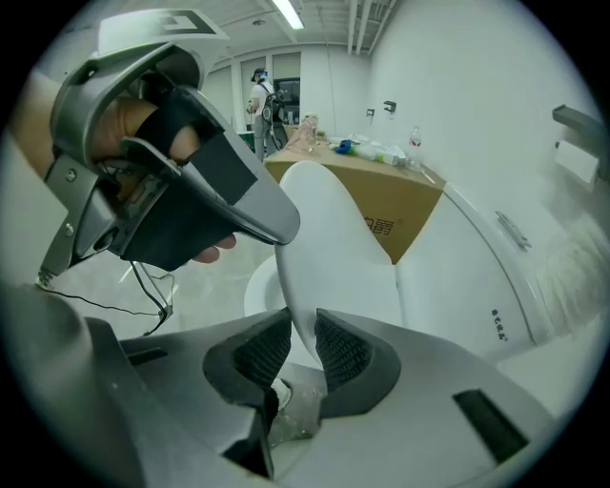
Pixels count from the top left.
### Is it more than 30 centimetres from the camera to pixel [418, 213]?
yes

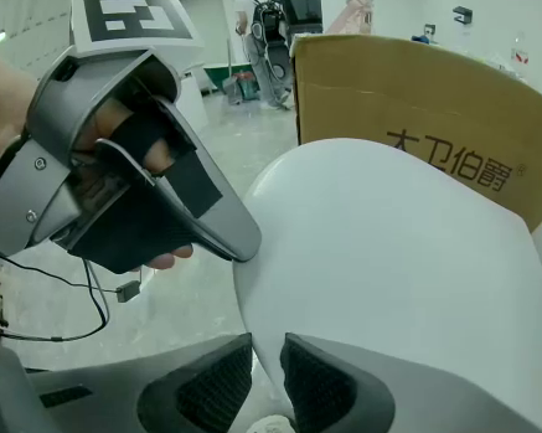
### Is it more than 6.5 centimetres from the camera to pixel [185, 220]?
yes

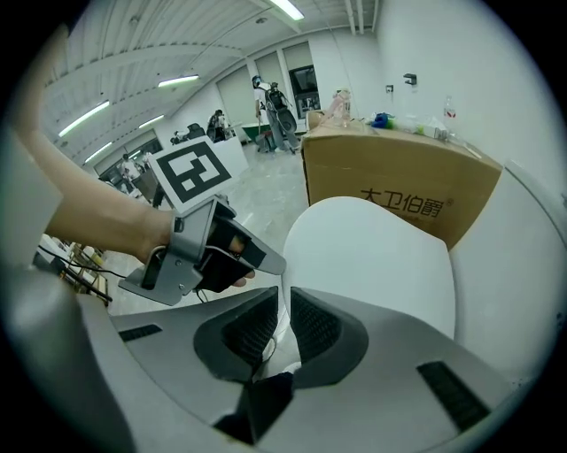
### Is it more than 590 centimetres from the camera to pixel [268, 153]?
no

